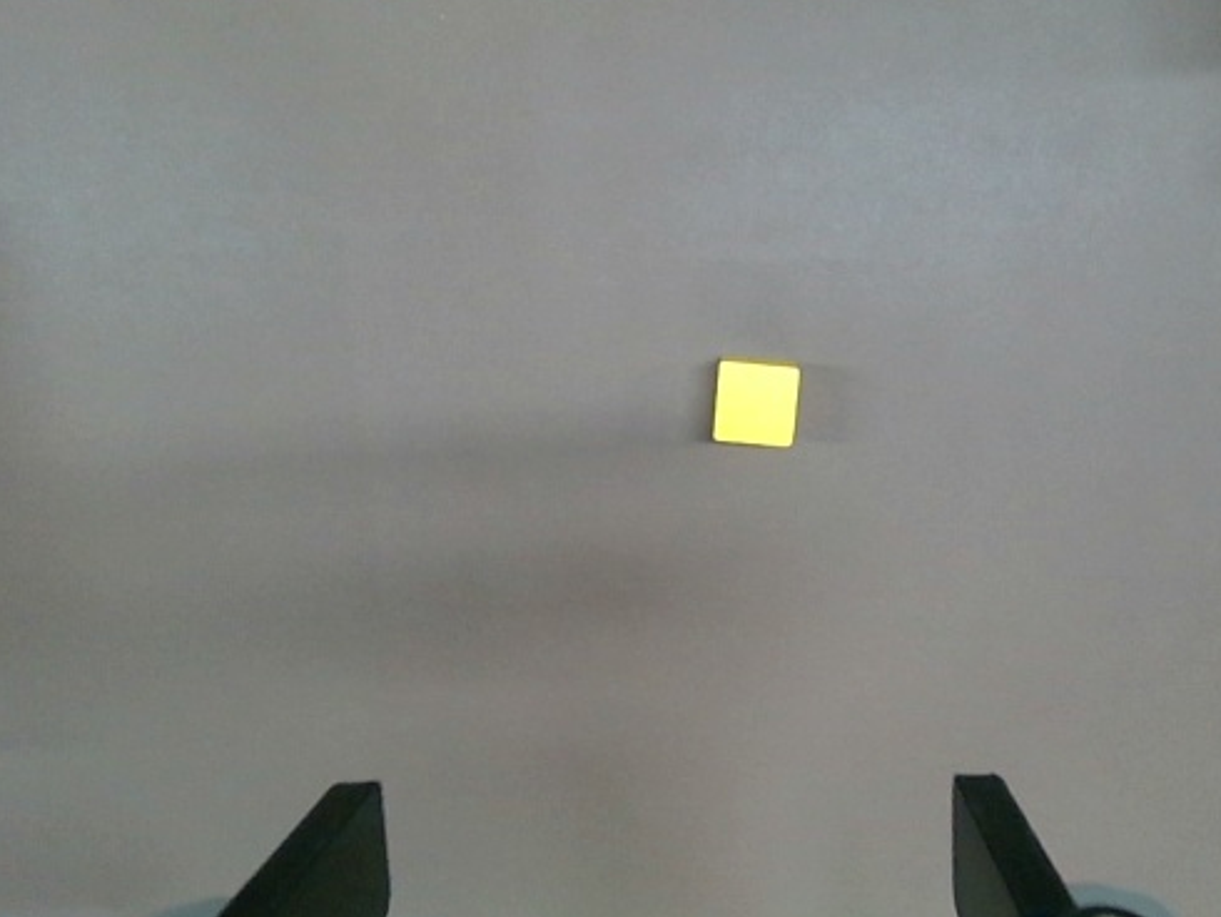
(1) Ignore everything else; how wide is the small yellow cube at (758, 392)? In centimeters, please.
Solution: About 4.8 centimeters.
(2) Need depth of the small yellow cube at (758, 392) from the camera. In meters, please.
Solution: About 0.587 meters.
